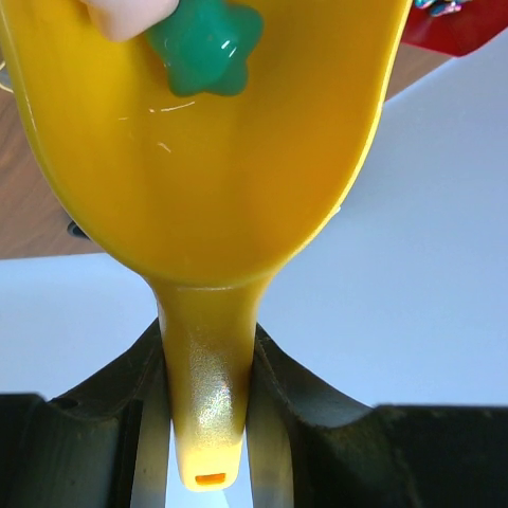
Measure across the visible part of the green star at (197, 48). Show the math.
Actual span: about 1.7 cm
Opposite edges: (153, 48), (253, 48)
Apparent span = 253 - 153 = 100 px
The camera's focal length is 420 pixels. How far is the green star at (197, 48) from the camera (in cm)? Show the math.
Depth = focal length * actual span / apparent span = 420 * 1.7 / 100 = 7.1 cm
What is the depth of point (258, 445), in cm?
9.1
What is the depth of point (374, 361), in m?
0.619
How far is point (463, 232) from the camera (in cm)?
54.0
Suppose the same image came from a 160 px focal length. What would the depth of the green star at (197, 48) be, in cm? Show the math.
Depth = focal length * actual span / apparent span = 160 * 1.7 / 100 = 2.7 cm
